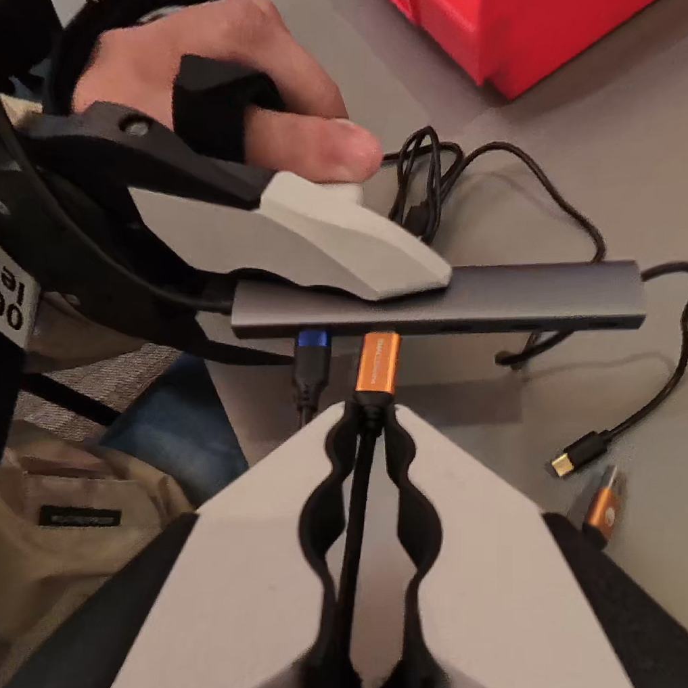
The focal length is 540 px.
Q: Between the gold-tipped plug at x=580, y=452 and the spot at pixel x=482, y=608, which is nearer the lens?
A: The spot at pixel x=482, y=608
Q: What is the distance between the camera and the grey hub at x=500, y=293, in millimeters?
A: About 164 millimeters
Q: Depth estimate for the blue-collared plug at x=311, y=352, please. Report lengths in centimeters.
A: About 16.3 centimeters
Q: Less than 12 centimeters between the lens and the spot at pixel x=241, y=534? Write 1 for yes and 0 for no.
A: 1
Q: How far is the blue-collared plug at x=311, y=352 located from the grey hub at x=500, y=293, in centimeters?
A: About 5.8 centimeters
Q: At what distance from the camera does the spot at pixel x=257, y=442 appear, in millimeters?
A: About 279 millimeters
